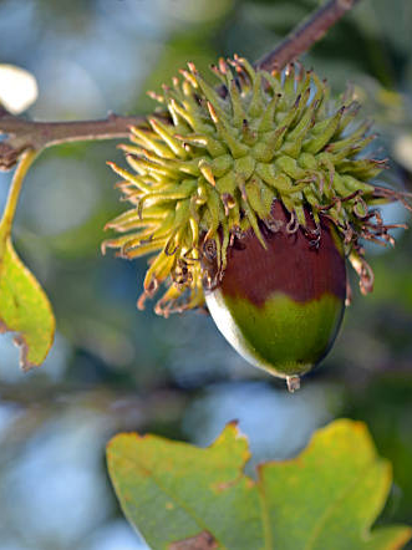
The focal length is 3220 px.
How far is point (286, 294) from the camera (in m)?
0.421
